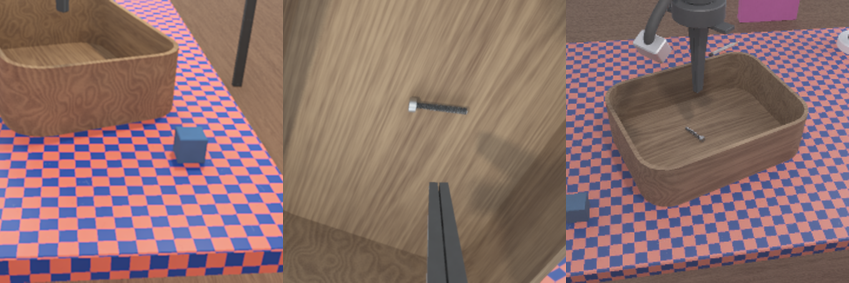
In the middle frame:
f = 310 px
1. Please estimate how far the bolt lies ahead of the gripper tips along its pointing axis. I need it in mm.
94 millimetres
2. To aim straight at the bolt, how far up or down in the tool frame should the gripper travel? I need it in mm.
3 millimetres up
